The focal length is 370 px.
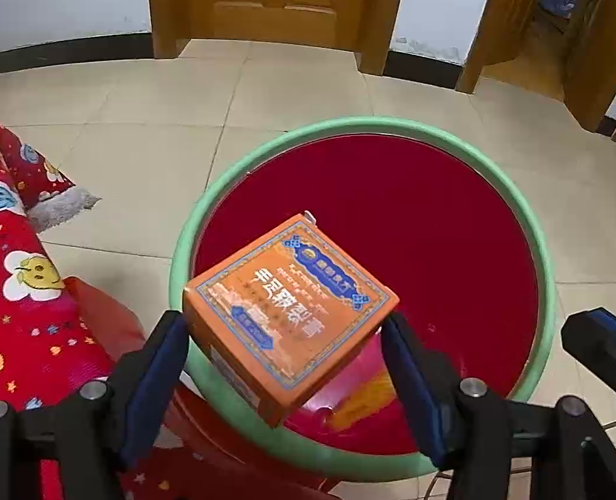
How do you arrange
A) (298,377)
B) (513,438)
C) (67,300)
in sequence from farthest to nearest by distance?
(67,300) → (298,377) → (513,438)

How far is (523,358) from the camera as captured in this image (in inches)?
7.44

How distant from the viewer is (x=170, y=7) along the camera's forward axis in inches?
45.79

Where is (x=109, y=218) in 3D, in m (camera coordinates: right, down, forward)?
(-0.507, -0.076, 0.835)

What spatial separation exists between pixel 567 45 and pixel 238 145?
2883 millimetres

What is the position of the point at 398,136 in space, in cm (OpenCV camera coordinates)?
(7.1, -8.7, 26.6)

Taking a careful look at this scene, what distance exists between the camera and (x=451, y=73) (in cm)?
136.3

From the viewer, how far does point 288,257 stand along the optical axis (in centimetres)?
10.8

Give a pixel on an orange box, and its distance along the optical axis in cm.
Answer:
(288, 306), 9.8 cm

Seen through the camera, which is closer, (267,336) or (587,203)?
(267,336)

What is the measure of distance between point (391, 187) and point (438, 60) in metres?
1.349

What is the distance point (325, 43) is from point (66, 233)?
1340mm

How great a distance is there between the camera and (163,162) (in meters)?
0.968

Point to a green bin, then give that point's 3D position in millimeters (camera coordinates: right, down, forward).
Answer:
[353,124], at (36, -95, 264)

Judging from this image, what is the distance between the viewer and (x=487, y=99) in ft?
4.719

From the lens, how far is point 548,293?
197mm

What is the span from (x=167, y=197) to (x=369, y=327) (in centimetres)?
89.8

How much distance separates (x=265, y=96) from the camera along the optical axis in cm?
120.7

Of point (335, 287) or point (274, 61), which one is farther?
point (274, 61)
